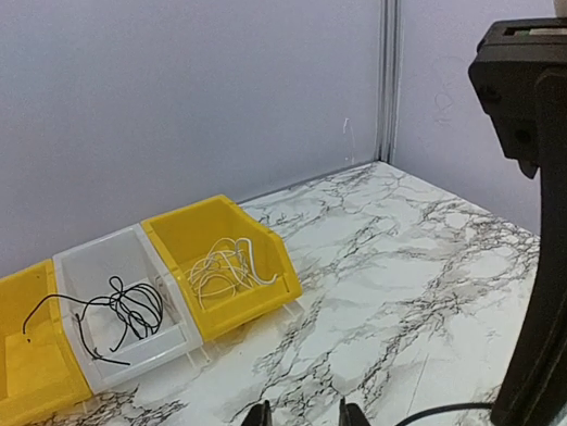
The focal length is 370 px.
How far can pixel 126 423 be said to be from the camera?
0.915 feet

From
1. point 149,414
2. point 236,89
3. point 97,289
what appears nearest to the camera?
point 149,414

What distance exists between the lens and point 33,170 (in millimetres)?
451

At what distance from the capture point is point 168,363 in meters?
0.34

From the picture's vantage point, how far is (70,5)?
391 mm

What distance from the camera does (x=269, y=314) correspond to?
1.317 feet

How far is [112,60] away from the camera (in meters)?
0.46

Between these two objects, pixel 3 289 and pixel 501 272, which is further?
pixel 501 272

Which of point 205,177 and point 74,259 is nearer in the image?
point 74,259

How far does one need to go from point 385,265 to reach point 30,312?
0.46m

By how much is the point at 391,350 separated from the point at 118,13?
1.805 ft

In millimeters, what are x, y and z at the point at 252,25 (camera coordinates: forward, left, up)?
(548, 53, 306)

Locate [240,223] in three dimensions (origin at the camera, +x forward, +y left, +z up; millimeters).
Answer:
(444, 52, -12)

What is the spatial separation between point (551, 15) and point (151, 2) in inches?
23.68

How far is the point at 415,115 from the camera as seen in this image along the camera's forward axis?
2.384 ft

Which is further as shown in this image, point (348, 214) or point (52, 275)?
point (348, 214)

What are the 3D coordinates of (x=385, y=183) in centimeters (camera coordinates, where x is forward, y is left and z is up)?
(67.7, -19.2, 5.7)

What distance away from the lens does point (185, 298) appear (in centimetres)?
33.6

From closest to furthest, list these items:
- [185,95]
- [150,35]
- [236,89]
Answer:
[150,35], [185,95], [236,89]

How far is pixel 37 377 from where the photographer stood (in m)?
0.32

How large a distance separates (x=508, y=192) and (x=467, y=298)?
0.30 meters

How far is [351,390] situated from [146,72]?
492mm

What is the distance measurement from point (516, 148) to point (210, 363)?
0.33m
